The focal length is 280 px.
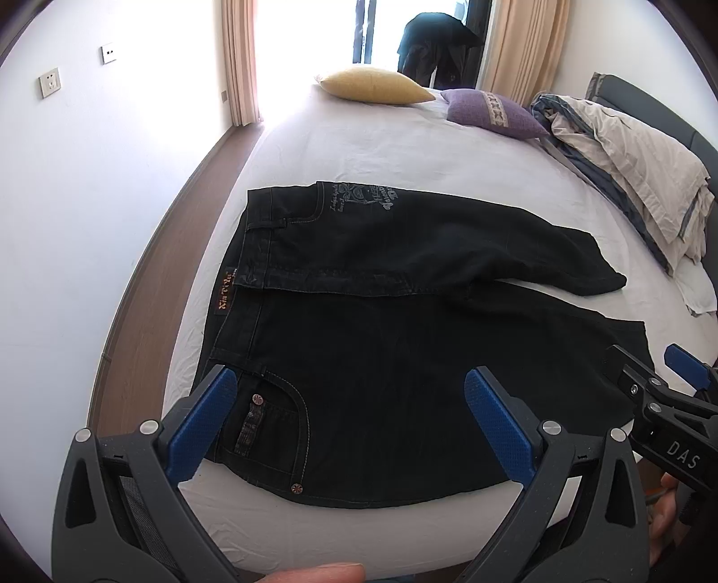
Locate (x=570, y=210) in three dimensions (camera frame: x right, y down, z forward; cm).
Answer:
(58.2, -21.4, 54.1)

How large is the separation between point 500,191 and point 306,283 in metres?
0.484

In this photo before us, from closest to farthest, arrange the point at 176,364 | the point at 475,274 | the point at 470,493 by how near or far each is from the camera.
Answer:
the point at 470,493, the point at 176,364, the point at 475,274

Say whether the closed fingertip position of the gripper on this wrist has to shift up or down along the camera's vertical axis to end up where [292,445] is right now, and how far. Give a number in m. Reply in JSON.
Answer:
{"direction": "down", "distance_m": 0.108}

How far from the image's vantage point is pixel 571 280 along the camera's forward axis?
365mm

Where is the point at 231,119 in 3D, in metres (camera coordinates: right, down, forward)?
(-1.020, -1.442, 1.838)

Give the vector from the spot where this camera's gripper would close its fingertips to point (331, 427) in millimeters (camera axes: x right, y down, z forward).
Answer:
(-19, 93, 104)

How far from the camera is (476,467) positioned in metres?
0.211

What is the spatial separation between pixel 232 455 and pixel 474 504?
23.7 centimetres

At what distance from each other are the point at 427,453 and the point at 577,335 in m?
0.294

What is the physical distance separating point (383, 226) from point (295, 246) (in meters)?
0.127

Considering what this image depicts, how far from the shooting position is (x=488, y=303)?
1.059ft

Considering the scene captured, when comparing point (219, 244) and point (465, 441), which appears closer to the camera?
point (465, 441)

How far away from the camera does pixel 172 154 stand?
1.118 meters

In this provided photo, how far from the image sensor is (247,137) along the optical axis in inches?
76.01

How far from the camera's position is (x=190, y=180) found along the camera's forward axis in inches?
57.40

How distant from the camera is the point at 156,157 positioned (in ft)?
3.209

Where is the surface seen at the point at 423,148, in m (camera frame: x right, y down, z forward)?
(0.180, -0.358, 0.610)

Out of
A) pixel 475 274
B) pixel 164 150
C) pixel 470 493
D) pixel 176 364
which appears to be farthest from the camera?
pixel 164 150

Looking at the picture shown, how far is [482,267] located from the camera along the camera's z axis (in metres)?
0.328

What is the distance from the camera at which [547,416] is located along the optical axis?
23.9cm

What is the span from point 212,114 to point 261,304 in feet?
6.185

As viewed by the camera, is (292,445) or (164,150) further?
(164,150)

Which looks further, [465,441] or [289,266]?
[289,266]

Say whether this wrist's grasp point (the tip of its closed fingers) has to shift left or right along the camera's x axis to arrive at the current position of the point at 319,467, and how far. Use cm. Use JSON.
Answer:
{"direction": "left", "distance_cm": 2.9}

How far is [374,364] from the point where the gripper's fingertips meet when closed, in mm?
152

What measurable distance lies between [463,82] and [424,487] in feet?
7.754
